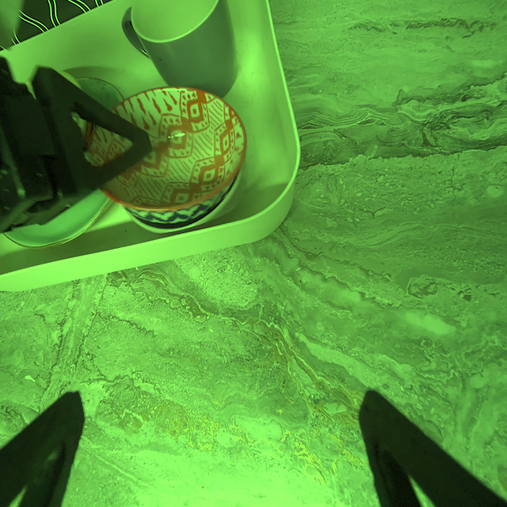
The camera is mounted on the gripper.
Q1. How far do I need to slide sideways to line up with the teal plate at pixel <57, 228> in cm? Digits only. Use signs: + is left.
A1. 17.2

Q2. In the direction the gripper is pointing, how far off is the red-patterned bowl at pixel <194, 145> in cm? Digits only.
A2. 22.2

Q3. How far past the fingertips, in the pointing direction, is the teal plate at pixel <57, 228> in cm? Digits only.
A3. 22.1

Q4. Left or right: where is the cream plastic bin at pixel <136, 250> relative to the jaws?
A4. left

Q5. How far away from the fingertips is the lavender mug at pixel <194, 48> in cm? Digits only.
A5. 26.1

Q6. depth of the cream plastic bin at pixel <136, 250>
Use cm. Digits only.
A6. 21.9

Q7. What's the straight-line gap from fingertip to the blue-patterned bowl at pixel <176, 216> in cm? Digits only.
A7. 14.9

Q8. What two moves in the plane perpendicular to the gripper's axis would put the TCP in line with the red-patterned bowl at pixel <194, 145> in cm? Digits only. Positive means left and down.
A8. 2.2, -4.6

